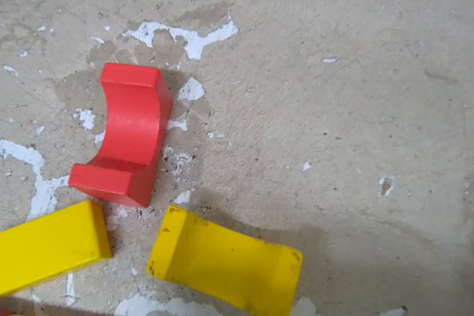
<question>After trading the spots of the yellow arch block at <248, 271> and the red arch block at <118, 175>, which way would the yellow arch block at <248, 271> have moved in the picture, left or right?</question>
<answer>Left.</answer>
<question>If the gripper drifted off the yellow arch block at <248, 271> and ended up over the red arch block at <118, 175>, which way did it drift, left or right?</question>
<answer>Left.</answer>
